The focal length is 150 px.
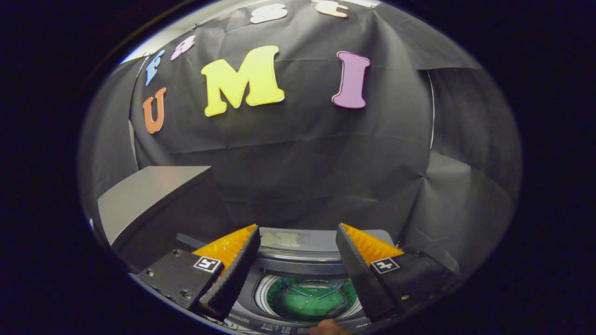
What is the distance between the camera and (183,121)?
0.541 metres

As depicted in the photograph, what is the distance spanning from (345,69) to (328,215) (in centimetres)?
77.1

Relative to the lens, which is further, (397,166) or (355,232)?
(397,166)

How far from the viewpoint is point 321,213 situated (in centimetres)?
72.6

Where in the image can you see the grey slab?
[144, 195]

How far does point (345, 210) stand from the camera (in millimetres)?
704

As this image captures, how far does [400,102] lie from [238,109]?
64.9 centimetres

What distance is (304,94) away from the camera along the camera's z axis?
0.492 metres

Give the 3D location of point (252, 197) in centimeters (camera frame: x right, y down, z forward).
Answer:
(-24.6, 15.6, 70.6)

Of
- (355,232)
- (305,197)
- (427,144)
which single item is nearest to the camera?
(355,232)

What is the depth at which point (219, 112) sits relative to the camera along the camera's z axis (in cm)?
51.6

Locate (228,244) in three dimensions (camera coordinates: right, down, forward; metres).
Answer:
(-0.062, 0.072, 0.100)

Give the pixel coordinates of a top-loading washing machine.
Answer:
[298,260]

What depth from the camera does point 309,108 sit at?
0.521m

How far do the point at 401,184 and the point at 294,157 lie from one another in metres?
0.486

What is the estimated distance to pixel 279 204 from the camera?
71.6 centimetres

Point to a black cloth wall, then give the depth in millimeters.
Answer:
(302, 153), 607 millimeters

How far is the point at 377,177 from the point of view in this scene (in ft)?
1.992

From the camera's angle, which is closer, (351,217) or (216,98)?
(216,98)

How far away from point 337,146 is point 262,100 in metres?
0.361
